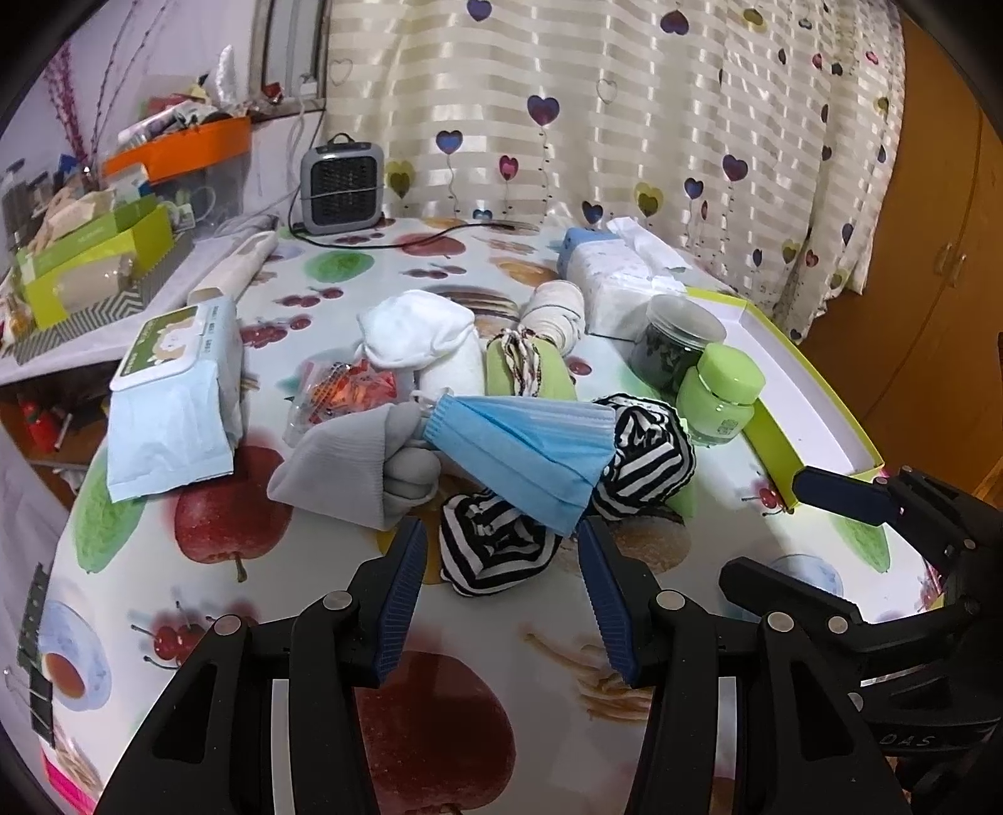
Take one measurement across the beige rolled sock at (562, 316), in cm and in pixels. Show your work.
Actual span ~ 4.9 cm
Edge pixels: (530, 297), (584, 329)
Span in the image = sqrt((584 - 530)**2 + (329 - 297)**2) = 63 px
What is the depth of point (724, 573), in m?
0.110
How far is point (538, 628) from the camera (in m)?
0.159
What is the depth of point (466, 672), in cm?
14.1
